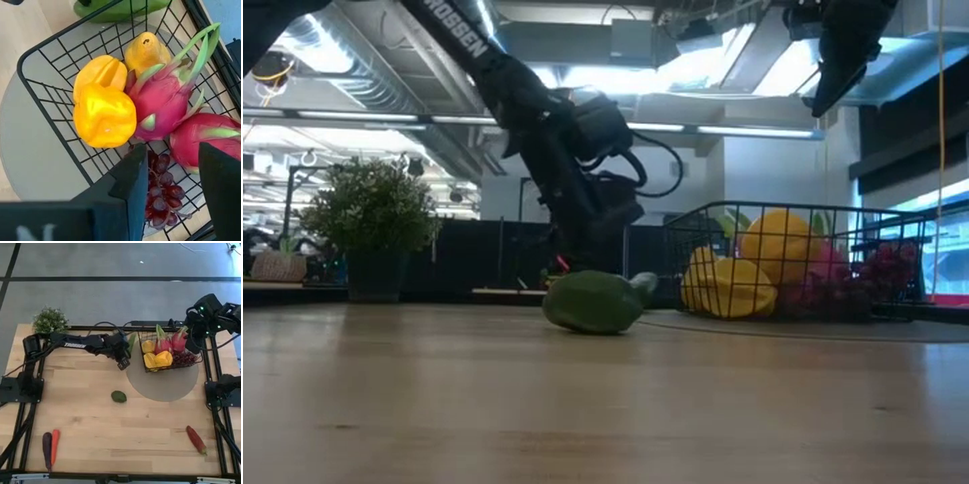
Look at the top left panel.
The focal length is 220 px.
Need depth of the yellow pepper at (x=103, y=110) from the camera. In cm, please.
24.2 cm

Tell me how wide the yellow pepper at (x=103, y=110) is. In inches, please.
3.0 in

